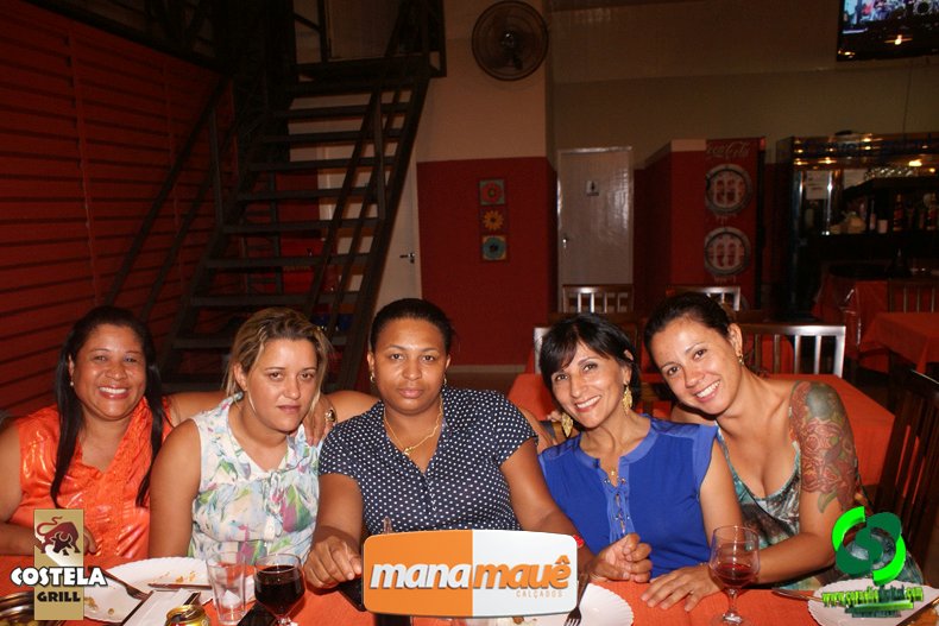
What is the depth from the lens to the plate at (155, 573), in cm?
136.5
